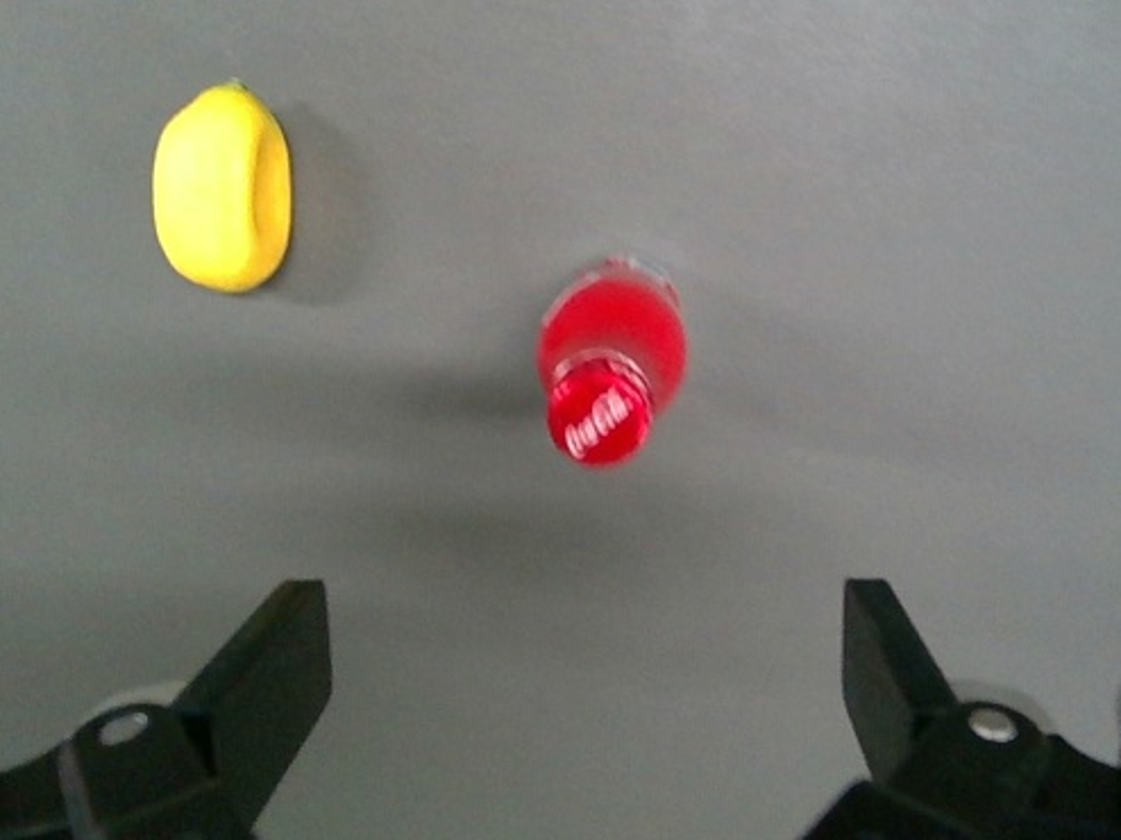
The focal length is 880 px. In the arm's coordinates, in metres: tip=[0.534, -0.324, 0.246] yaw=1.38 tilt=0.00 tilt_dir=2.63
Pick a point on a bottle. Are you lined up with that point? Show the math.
Bottle: pixel (622, 391)
Where the gripper would land: (592, 476)
Offset right in the picture ~ 0.007 m
Offset up in the picture ~ 0.021 m
Picture right, in the arm's axes = (cos(yaw), sin(yaw)) = (cos(1.38), sin(1.38)) = (0.190, 0.982)
Picture up, in the arm's axes = (-sin(yaw), cos(yaw)) = (-0.982, 0.190)
Move = offset right * picture right + offset up * picture up = 0.007 * (0.190, 0.982) + 0.021 * (-0.982, 0.190) = (-0.019, 0.011) m
Goal = tip + move = (0.534, -0.324) + (-0.019, 0.011) = (0.515, -0.313) m
Length of the move = sqrt((-0.019)**2 + 0.011**2) = 0.022 m
Lined up (within 0.02 m)? 0.022 >= 0.02, so no
